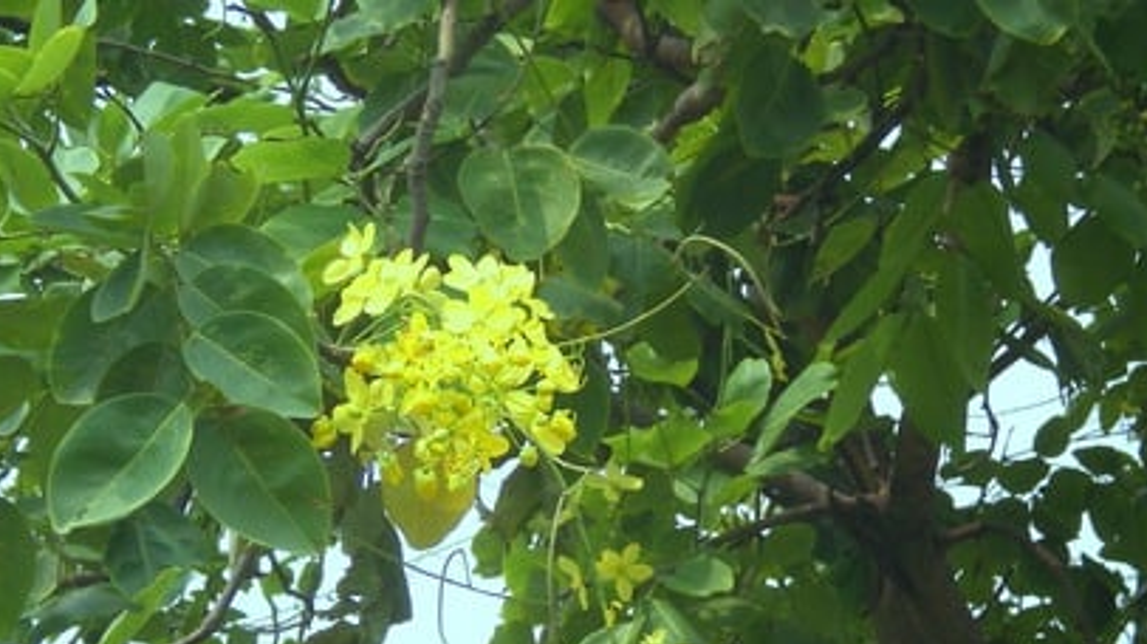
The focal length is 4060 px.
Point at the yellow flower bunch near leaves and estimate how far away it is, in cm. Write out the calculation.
Position in the image: (444, 368)
Edge pixels: (348, 230), (521, 458)
Apparent size = √((521 − 348)² + (458 − 230)²) = 286 px
True size ≈ 18.4 cm
Depth = focal length × true size ÷ apparent size = 4060 × 18.4 ÷ 286 = 261.2 cm
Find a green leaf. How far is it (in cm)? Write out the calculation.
Position in the image: (894, 255)
Edge pixels: (840, 340), (945, 176)
Apparent size = √((945 − 840)² + (340 − 176)²) = 195 px
True size ≈ 15.7 cm
Depth = focal length × true size ÷ apparent size = 4060 × 15.7 ÷ 195 = 326.9 cm
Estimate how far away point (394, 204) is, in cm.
305.7
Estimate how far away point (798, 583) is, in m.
3.820
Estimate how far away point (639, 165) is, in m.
3.035
